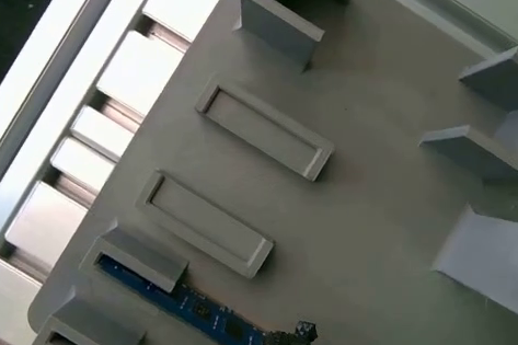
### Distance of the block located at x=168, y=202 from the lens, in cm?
Depth: 17.9 centimetres.

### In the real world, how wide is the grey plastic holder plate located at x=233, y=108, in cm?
Maybe 1.7 centimetres.

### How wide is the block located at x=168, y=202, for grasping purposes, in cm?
Around 1.8 centimetres across.

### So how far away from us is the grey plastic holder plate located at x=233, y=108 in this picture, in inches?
7.1 inches or so.

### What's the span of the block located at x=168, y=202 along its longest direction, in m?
Roughly 0.057 metres at its longest.

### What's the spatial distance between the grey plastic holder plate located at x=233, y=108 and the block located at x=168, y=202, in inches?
Around 1.8 inches, point to point.

